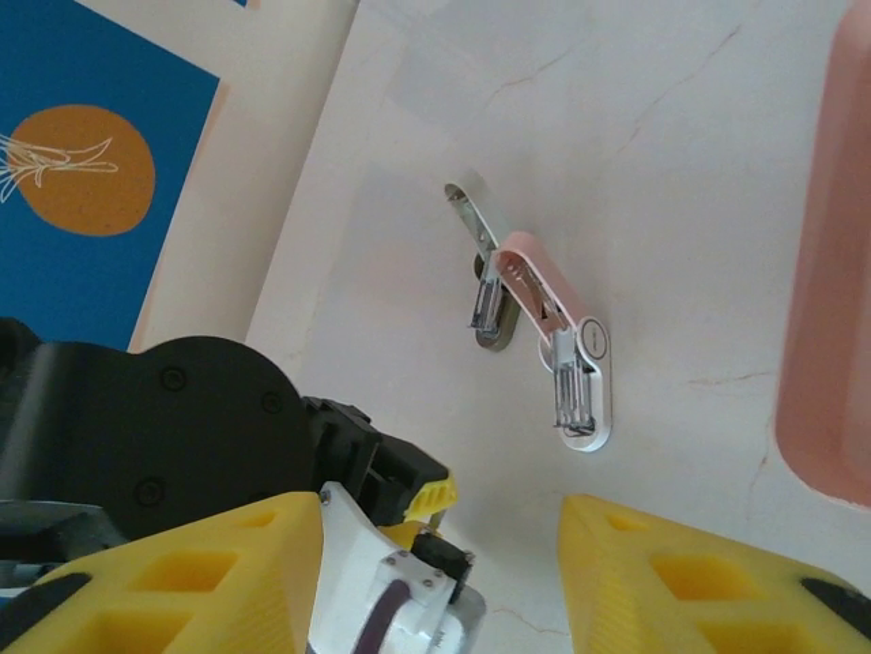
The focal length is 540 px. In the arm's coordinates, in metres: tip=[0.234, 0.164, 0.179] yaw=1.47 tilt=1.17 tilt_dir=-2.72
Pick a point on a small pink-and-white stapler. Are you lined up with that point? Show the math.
Small pink-and-white stapler: at (545, 320)
Spot straight below the gripper: (794, 554)
Error right in the image ~ -0.078 m
Error up in the image ~ 0.114 m
Image right, in the arm's axes = (cos(yaw), sin(yaw)) = (cos(1.47), sin(1.47)) = (0.101, 0.995)
Image up, in the arm's axes = (-sin(yaw), cos(yaw)) = (-0.995, 0.101)
Move = error right * image right + error up * image up = -0.078 * (0.101, 0.995) + 0.114 * (-0.995, 0.101) = (-0.121, -0.066) m
Goal = tip + move = (0.234, 0.164) + (-0.121, -0.066) = (0.113, 0.098) m
Length of the move = sqrt((-0.121)**2 + (-0.066)**2) = 0.138 m
Lined up (within 0.02 m)? 0.138 >= 0.02, so no
